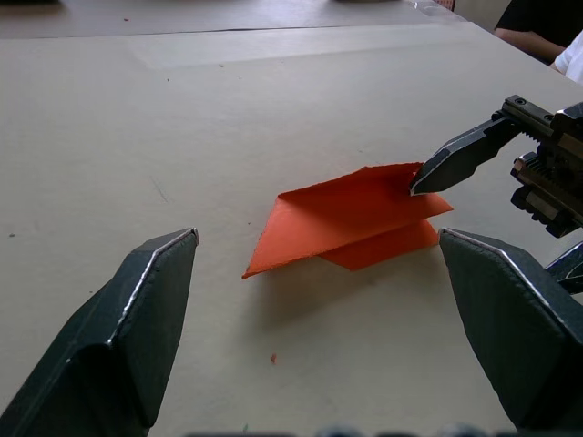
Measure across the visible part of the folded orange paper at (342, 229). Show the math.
True size ≈ 5.2 cm
Endpoints: (328, 181), (355, 270)
Size in the image = √((355 − 328)² + (270 − 181)²) = 93 px
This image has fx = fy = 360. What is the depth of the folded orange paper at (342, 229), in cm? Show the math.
Depth = focal length × true size ÷ size in the image = 360 × 5.2 ÷ 93 = 20.1 cm
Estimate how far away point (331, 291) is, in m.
0.191
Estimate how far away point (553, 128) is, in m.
0.182
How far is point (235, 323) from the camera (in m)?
0.165
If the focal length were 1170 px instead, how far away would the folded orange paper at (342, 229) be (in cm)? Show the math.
Depth = focal length × true size ÷ size in the image = 1170 × 5.2 ÷ 93 = 65.4 cm
